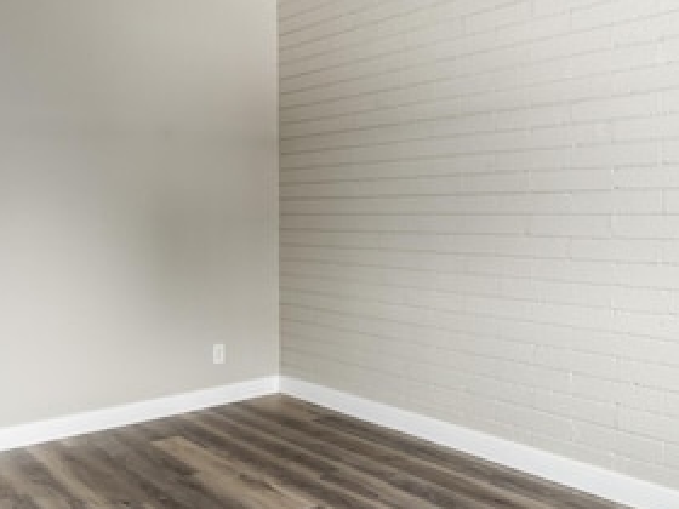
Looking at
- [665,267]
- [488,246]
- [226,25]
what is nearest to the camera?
[665,267]

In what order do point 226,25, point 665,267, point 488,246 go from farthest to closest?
1. point 226,25
2. point 488,246
3. point 665,267

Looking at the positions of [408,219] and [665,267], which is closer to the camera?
[665,267]

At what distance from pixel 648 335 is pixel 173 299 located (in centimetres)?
277

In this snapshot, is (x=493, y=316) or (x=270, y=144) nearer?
(x=493, y=316)

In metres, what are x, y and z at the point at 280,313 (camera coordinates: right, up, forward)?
(-0.42, -0.40, 5.34)

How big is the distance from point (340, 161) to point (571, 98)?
1.66 m

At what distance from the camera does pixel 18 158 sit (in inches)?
161

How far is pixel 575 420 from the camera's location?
145 inches

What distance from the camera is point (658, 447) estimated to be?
339 cm

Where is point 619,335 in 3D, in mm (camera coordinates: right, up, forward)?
(1253, -356, 3490)

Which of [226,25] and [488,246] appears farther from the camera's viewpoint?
[226,25]

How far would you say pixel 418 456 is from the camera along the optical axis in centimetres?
412

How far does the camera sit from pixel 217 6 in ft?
15.9

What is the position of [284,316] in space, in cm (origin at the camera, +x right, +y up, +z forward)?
(-38, -42, 531)

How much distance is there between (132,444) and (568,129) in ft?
9.34

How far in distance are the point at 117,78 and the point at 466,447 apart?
2882mm

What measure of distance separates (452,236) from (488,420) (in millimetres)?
983

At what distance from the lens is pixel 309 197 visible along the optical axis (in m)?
5.09

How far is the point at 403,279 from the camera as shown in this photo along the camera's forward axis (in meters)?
4.47

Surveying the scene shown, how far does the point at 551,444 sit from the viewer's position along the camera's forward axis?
379cm

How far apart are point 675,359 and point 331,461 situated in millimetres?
1753

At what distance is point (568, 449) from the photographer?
3723 millimetres
